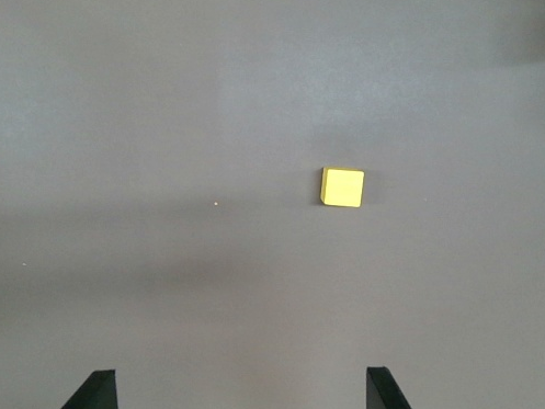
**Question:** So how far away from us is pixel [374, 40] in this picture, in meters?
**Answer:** 0.60

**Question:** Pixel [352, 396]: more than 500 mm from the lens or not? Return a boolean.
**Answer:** True

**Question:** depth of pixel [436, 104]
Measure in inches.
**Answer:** 24

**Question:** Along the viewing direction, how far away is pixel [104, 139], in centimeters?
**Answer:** 62

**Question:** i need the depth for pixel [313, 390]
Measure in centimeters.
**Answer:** 68

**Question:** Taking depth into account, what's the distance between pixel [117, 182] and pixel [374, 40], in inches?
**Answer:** 17

